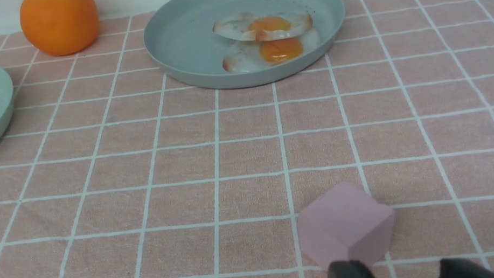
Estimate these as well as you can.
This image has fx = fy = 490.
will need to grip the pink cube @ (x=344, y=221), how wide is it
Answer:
51 millimetres
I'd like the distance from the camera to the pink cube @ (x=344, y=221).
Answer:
252 millimetres
